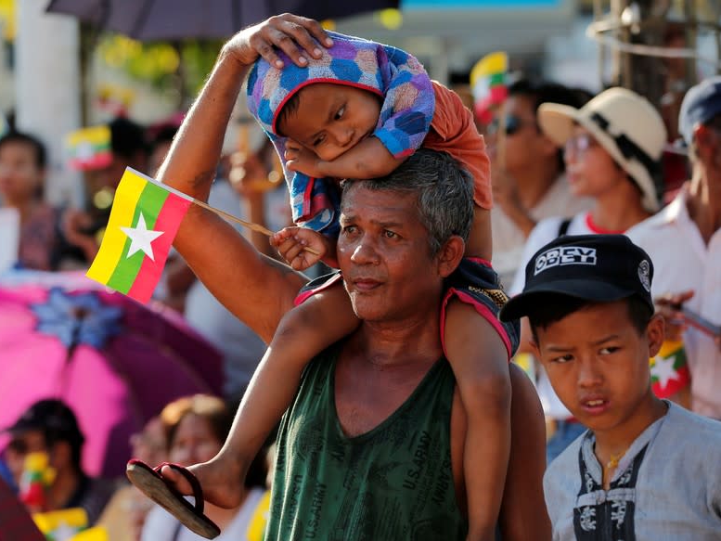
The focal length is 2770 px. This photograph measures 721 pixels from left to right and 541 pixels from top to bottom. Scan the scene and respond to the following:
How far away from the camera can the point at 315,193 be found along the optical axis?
22.2 feet

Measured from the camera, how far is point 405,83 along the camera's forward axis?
20.8 feet

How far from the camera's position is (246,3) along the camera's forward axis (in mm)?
15109

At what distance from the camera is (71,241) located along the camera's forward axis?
18842 mm

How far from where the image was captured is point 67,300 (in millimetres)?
15303

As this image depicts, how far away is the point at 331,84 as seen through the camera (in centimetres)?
639

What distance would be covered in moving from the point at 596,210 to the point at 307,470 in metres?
5.43

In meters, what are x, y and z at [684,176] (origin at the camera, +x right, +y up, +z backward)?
(1.66, 0.48, -14.20)

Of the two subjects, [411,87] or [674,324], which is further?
[674,324]

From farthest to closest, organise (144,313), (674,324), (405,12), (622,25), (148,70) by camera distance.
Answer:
(148,70) > (405,12) > (144,313) > (622,25) > (674,324)

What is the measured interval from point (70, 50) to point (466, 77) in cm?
346

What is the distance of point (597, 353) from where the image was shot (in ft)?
20.2

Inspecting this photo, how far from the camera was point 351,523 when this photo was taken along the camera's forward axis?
6.09 meters

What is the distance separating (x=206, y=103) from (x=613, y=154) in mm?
4791

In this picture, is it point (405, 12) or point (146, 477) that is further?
point (405, 12)

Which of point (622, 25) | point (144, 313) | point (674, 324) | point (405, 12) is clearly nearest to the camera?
point (674, 324)

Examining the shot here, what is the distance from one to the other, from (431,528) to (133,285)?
1.34 meters

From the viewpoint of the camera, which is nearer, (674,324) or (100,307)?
(674,324)

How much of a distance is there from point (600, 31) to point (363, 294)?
7310mm

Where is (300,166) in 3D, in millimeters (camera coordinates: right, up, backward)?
(-144, 248, -6617)

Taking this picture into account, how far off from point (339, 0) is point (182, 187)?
27.3 ft

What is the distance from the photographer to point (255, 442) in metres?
6.50

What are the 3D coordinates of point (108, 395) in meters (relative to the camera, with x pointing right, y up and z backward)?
(-1.33, -0.66, -14.59)
